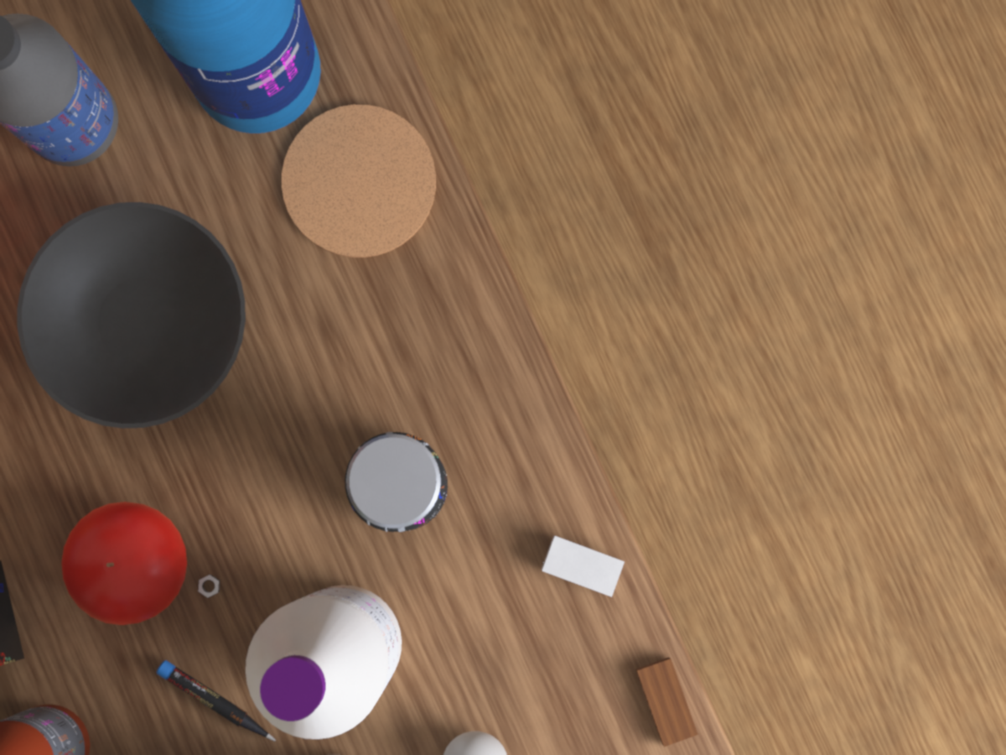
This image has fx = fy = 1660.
(1) Of the coaster at [359, 180] and the point at [730, 461], which lies nearer to the camera?
Solution: coaster at [359, 180]
(2) Of the pen at [210, 698] and the point at [759, 403], which lies nearer to the camera?
Solution: pen at [210, 698]
(3) I'm wondering how far the block at [583, 565] is from the point at [260, 617]. Give it in mm. Just the number.
Solution: 215
(4) Estimate the distance from the camera to the block at [583, 565]. Give it in mm. Just the number.
Solution: 1078
(5) Check which of the point at [317, 717] and the point at [106, 531] is farther from the camera.
Solution: point at [106, 531]
(6) What's the spatial distance between the bowl at [131, 315] and the coaster at [359, 180]? Give it in mm. Just the number.
Solution: 176
(7) depth of the bowl at [131, 315]
Give it in mm. Just the number.
Solution: 1104
